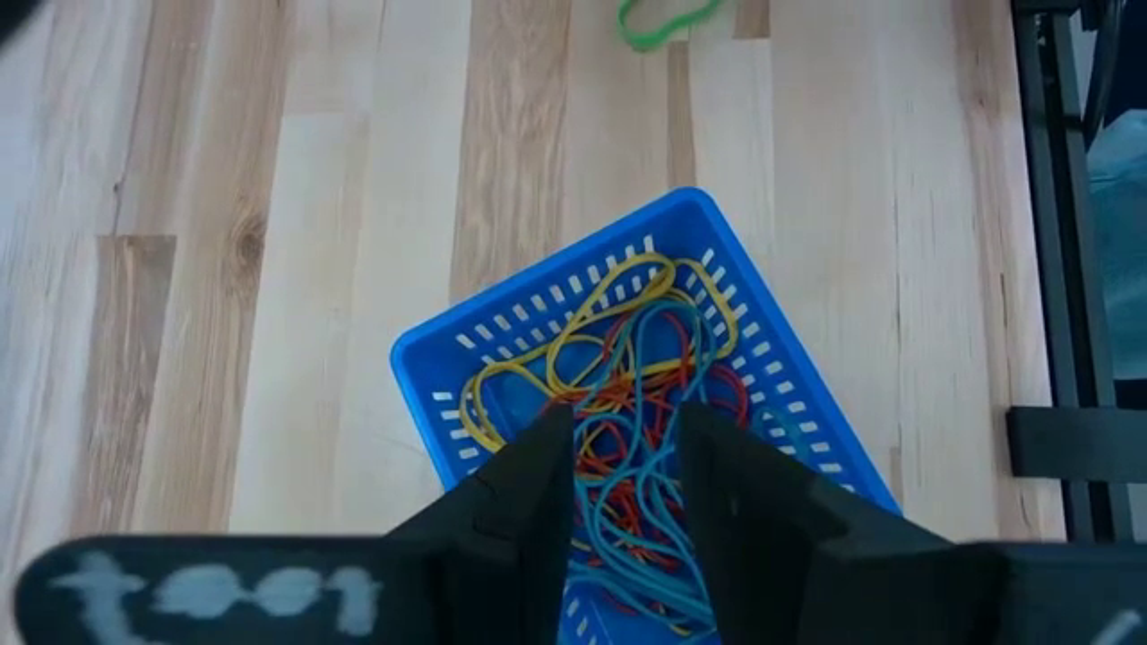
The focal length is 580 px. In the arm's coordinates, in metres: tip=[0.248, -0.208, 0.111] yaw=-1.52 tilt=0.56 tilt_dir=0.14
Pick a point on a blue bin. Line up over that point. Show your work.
Blue bin: pixel (495, 325)
Going straight down, the gripper lands at: (624, 441)
Error right in the image ~ -0.043 m
Error up in the image ~ 0.039 m
Image right, in the arm's axes = (cos(yaw), sin(yaw)) = (cos(-1.52), sin(-1.52)) = (0.051, -0.999)
Image up, in the arm's axes = (-sin(yaw), cos(yaw)) = (0.999, 0.051)
Move = error right * image right + error up * image up = -0.043 * (0.051, -0.999) + 0.039 * (0.999, 0.051) = (0.037, 0.045) m
Target = tip + move = (0.248, -0.208) + (0.037, 0.045) = (0.285, -0.163) m
Length of the move = sqrt(0.037**2 + 0.045**2) = 0.058 m
Lined up already (within 0.02 m)? 0.058 >= 0.02, so no
